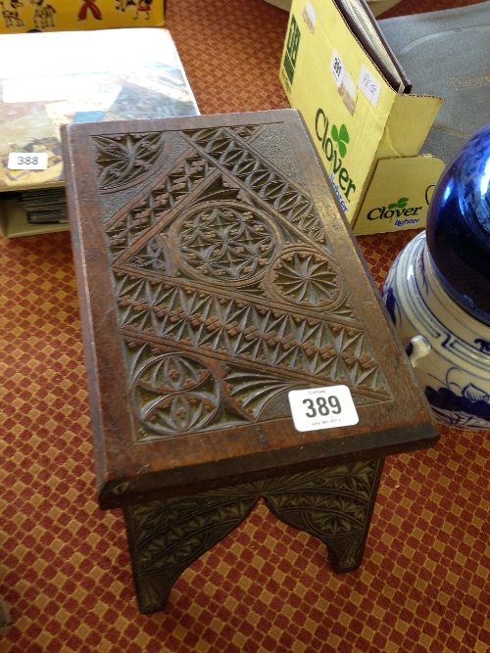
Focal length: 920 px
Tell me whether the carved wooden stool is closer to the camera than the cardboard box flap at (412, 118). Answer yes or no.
yes
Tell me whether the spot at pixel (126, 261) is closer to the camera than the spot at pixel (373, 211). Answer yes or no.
yes
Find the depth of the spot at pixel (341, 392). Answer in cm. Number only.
63.2
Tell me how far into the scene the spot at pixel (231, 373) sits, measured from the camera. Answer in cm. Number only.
63.1
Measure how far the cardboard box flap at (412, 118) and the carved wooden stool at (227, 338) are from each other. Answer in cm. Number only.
35.3
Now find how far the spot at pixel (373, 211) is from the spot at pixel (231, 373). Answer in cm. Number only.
42.8
